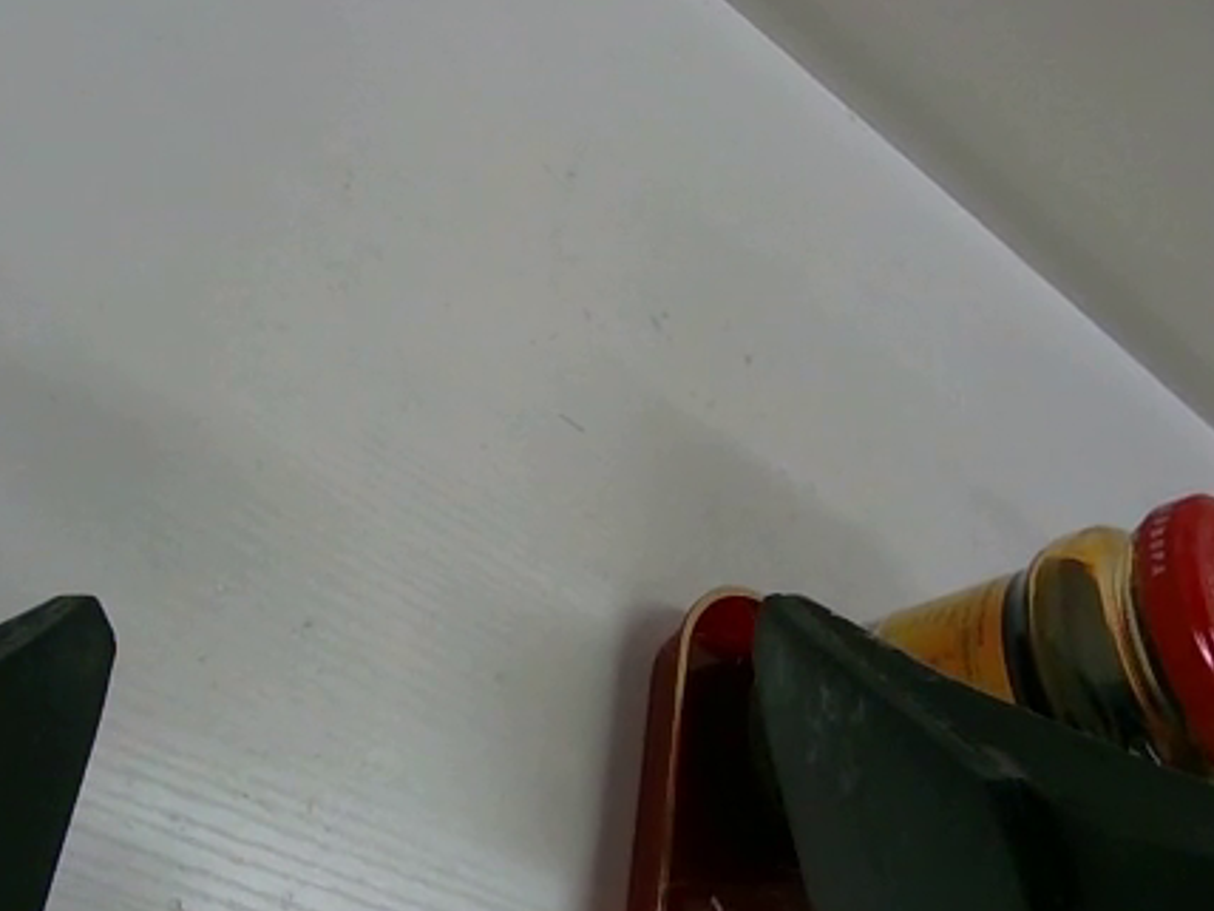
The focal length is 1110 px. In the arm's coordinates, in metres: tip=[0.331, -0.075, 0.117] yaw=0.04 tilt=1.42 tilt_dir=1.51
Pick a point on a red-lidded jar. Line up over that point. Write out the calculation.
Red-lidded jar: at (1167, 637)
Where the gripper would land: (146, 787)
Error right in the picture ~ 0.151 m
Error up in the picture ~ 0.022 m
Picture right, in the arm's axes = (cos(yaw), sin(yaw)) = (cos(0.04), sin(0.04)) = (0.999, 0.040)
Picture up, in the arm's axes = (-sin(yaw), cos(yaw)) = (-0.040, 0.999)
Move = error right * picture right + error up * picture up = 0.151 * (0.999, 0.040) + 0.022 * (-0.040, 0.999) = (0.150, 0.028) m
Target = tip + move = (0.331, -0.075) + (0.150, 0.028) = (0.481, -0.047) m
Length of the move = sqrt(0.150**2 + 0.028**2) = 0.153 m
Lined up before the move (within 0.02 m)? 0.153 >= 0.02, so no
